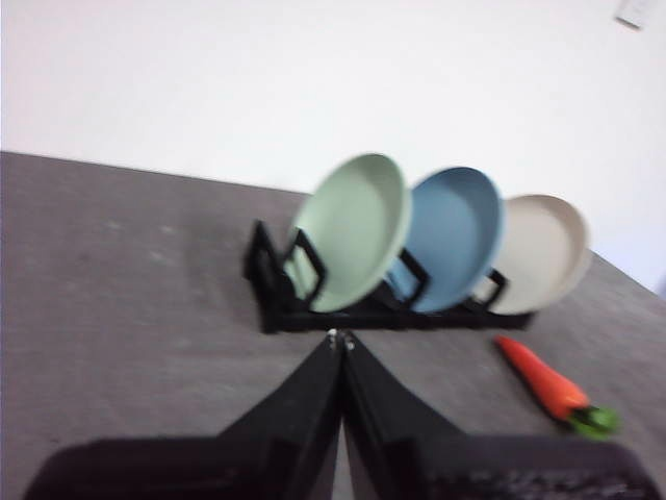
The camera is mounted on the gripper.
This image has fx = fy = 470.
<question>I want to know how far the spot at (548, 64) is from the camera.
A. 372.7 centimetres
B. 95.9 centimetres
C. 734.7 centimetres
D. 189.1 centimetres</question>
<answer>B</answer>
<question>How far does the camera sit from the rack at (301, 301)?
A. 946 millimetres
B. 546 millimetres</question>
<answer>B</answer>
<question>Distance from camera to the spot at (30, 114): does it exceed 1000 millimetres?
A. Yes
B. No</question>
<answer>B</answer>
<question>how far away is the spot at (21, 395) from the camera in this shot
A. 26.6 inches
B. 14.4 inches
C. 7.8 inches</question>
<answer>B</answer>
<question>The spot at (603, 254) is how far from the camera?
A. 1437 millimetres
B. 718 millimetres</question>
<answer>A</answer>
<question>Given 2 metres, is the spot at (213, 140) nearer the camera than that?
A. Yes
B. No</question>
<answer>A</answer>
